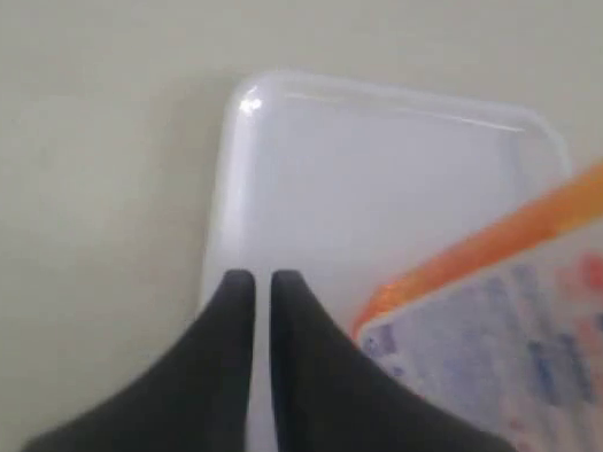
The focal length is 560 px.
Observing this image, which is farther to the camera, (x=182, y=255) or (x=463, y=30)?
(x=463, y=30)

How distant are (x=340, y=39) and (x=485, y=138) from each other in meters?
0.109

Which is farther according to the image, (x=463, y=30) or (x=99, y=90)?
(x=463, y=30)

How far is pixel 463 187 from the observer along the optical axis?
0.334 metres

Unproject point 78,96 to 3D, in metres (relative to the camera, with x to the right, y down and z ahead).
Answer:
(-0.120, -0.069, 0.296)

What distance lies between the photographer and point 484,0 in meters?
0.400

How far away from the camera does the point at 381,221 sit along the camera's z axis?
313 mm

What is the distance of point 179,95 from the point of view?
31.2cm

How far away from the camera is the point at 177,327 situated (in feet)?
0.867

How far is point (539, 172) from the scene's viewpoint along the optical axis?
0.352 m

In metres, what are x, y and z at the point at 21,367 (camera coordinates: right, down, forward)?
(-0.120, 0.060, 0.243)

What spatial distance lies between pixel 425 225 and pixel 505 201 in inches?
2.19

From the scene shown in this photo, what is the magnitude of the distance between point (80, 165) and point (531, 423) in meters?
0.231

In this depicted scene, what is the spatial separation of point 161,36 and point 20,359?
0.627 ft

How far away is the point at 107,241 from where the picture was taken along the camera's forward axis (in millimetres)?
272

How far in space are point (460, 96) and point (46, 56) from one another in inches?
9.77

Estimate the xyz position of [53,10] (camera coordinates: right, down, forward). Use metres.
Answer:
(-0.142, -0.123, 0.312)

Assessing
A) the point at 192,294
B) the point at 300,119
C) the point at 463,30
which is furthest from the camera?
the point at 463,30

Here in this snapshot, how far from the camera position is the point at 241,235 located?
11.37 inches

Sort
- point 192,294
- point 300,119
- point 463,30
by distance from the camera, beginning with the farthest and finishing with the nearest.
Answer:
1. point 463,30
2. point 300,119
3. point 192,294

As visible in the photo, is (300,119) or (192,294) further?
(300,119)

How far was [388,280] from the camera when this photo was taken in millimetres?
300
